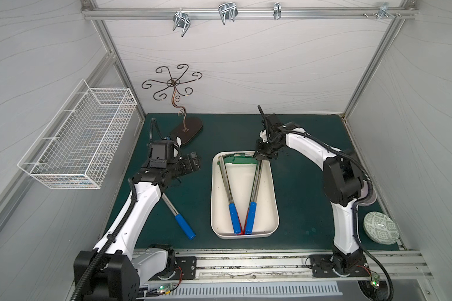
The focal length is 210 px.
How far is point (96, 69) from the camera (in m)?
0.853
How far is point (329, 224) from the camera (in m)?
0.661
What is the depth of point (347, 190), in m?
0.563
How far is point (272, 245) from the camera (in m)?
0.804
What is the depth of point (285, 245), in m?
0.801
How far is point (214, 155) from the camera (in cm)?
97.0
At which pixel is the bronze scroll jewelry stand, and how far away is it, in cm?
(180, 78), 94.8 cm
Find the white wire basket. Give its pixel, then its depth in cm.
(78, 148), 70.0 cm
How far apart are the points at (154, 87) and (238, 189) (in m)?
0.569
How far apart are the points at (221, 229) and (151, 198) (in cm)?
40.5
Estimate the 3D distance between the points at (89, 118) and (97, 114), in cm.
3.7
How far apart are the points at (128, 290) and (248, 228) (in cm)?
43.8
